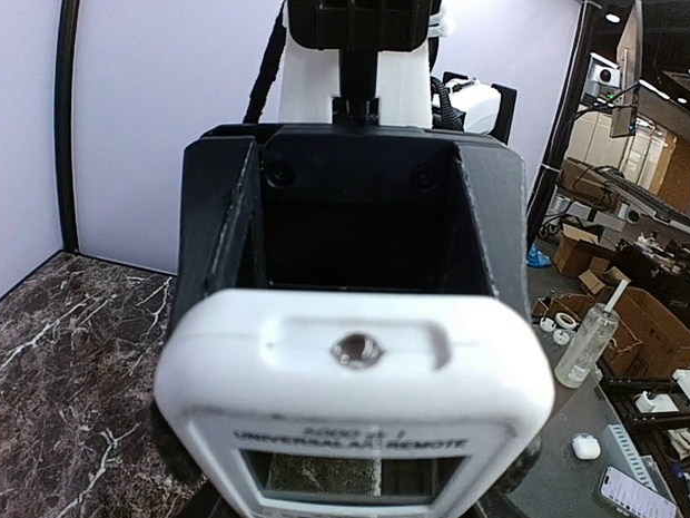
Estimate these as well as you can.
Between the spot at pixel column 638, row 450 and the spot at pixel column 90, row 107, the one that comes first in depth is the spot at pixel column 638, row 450.
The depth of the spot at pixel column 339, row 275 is 120mm.
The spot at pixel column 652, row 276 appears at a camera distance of 2600mm.
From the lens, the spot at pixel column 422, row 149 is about 101mm away.
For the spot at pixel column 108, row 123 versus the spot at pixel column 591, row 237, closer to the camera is the spot at pixel column 108, row 123.
